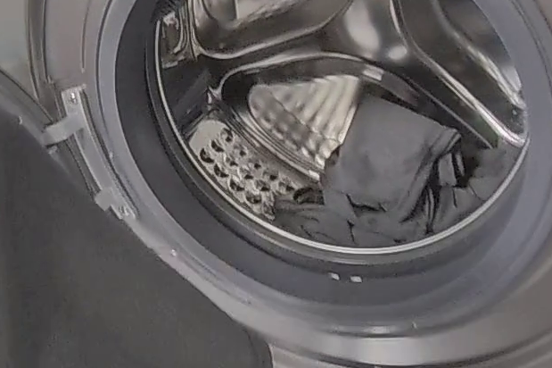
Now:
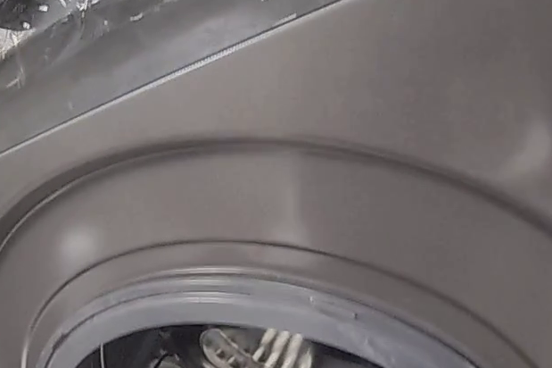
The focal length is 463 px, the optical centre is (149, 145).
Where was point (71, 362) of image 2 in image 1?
out of view
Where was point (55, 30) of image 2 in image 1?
out of view
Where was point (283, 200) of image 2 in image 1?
out of view
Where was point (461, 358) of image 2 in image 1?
out of view
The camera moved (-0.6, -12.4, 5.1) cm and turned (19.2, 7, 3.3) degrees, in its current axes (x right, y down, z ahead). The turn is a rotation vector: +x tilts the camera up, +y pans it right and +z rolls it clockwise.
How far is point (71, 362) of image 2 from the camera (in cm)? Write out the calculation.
In image 1: out of view, so can't triangulate
Depth by eye ≈ 26.6 cm
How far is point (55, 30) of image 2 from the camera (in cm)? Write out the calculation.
In image 1: out of view, so can't triangulate
Depth by eye ≈ 19.3 cm
